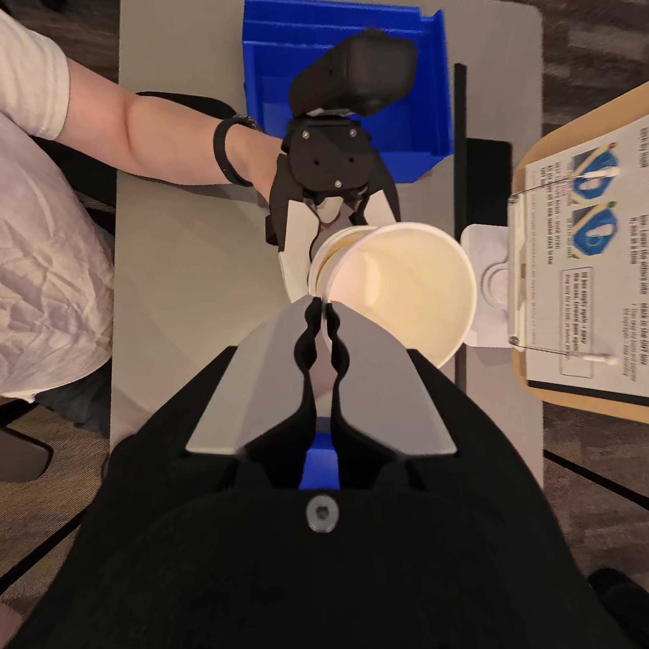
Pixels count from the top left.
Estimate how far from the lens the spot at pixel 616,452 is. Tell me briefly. The depth of the spot at pixel 616,452 is 1353 mm.
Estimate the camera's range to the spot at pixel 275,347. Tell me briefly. From the lens, the spot at pixel 275,347 is about 94 mm away.
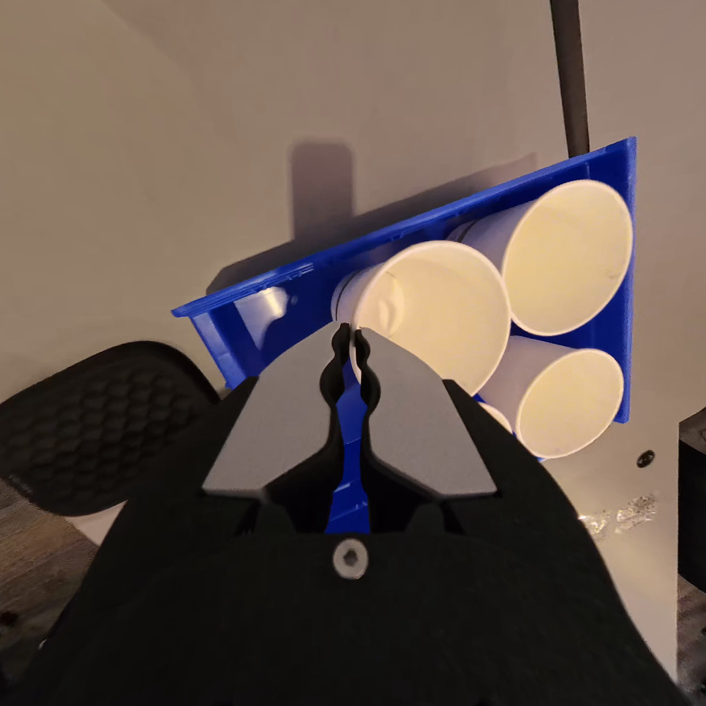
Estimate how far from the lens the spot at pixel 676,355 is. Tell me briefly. The depth of the spot at pixel 676,355 is 381 mm.
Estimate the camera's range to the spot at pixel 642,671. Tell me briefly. From the lens, the spot at pixel 642,671 is about 41 mm away.
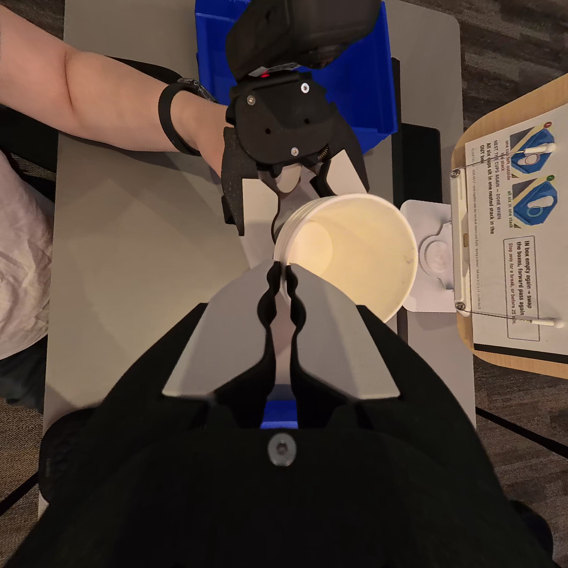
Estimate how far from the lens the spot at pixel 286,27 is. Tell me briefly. The depth of the spot at pixel 286,27 is 94 mm.
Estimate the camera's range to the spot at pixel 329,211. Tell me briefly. From the lens, the spot at pixel 329,211 is about 164 mm away.
